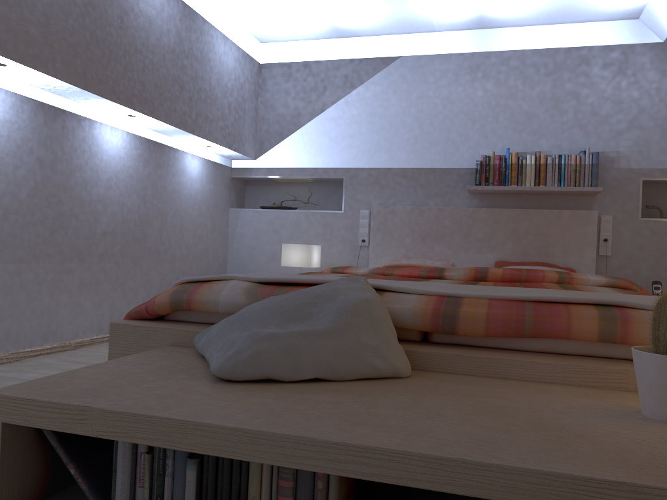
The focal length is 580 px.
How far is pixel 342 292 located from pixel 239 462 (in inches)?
23.6

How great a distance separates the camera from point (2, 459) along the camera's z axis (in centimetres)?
111

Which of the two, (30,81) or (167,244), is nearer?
(30,81)

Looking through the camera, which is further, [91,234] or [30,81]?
[91,234]

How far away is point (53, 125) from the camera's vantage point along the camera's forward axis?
3038 millimetres

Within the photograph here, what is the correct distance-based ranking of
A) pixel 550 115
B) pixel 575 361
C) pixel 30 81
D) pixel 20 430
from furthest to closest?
pixel 550 115, pixel 30 81, pixel 575 361, pixel 20 430

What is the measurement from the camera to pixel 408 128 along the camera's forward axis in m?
4.60

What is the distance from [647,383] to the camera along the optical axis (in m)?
1.14

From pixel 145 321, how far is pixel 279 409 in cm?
90

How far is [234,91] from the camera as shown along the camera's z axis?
4523 mm

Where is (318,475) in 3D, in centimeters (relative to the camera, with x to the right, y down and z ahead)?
(-3, 39, 100)

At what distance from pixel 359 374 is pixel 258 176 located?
3.78m

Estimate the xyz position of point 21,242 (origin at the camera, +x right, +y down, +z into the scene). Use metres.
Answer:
(-1.55, -0.04, 2.87)

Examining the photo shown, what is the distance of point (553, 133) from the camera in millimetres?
4290

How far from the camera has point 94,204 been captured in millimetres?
3366

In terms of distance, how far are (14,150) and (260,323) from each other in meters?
2.03

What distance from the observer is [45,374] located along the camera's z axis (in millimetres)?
2602

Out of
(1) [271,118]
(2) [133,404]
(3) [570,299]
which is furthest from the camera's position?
(1) [271,118]

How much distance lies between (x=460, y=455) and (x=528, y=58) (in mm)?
4094

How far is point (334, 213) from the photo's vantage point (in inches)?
187

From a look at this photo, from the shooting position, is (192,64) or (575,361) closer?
(575,361)

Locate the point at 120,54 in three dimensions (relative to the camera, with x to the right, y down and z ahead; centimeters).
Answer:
(-118, -108, 319)

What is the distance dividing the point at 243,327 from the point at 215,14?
11.1ft
